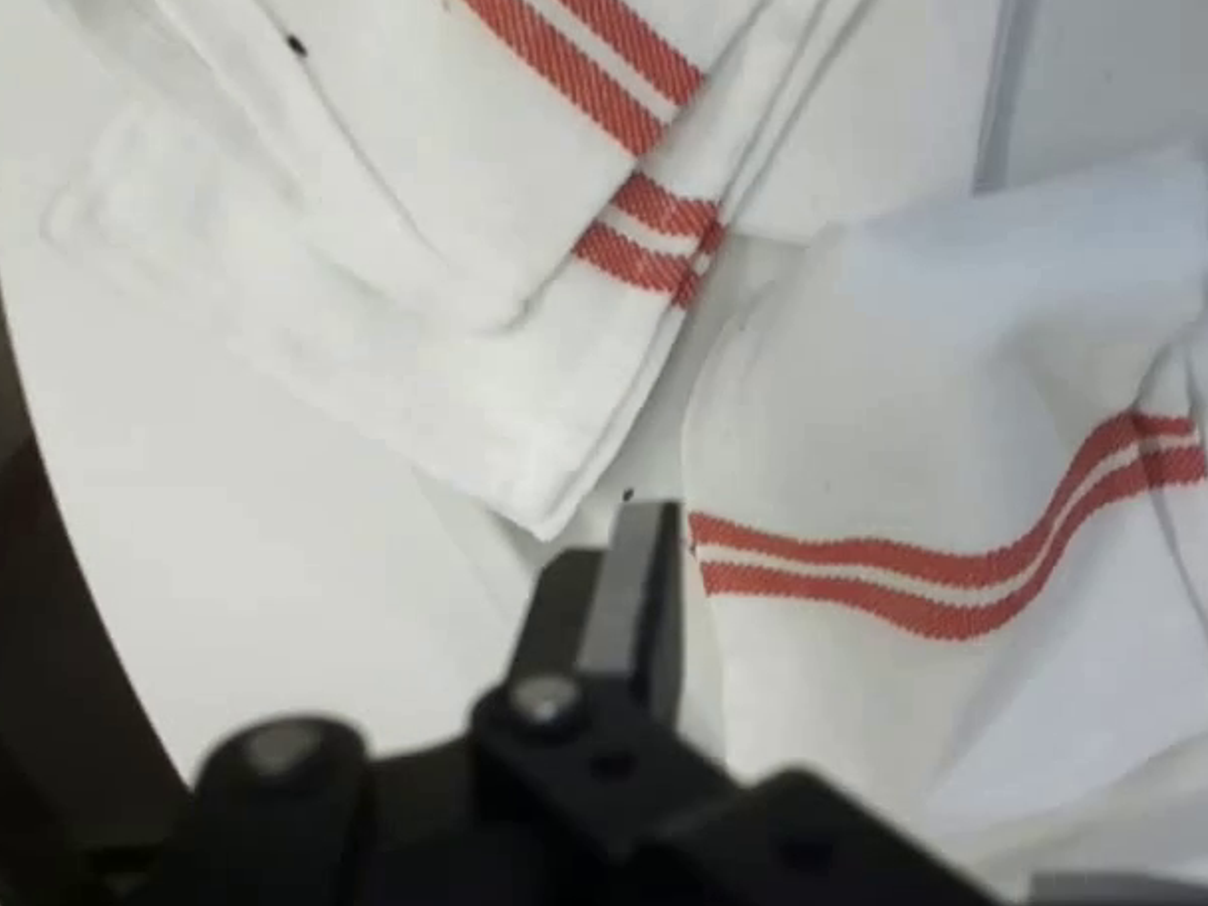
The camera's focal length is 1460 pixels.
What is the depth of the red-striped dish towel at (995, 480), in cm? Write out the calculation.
Physical size ≈ 15.3 cm
Endpoints: (928, 208), (1075, 798)
Size in pixels = √((1075 − 928)² + (798 − 208)²) = 608 px
Distance from the camera = focal length × physical size ÷ size in pixels = 1460 × 15.3 ÷ 608 = 36.7 cm
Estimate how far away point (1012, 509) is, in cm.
33.2
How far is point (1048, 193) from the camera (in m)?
0.329
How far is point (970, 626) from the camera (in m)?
0.344
